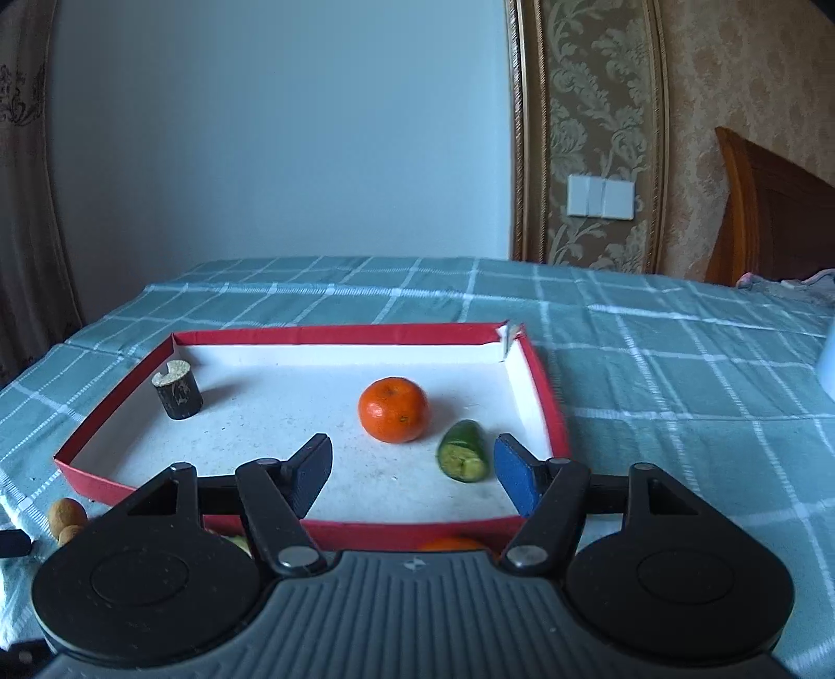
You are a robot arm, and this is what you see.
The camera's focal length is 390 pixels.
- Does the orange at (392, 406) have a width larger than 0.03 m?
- yes
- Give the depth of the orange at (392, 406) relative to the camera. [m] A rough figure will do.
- 0.23 m
